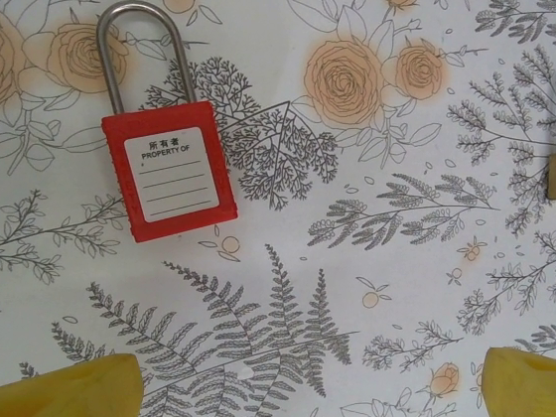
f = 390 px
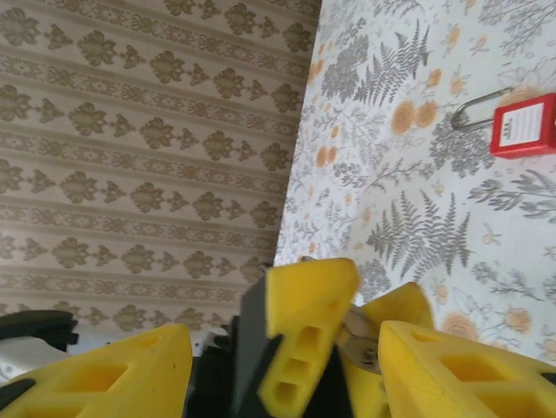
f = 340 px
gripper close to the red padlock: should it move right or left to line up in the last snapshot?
right
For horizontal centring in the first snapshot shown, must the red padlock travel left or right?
right
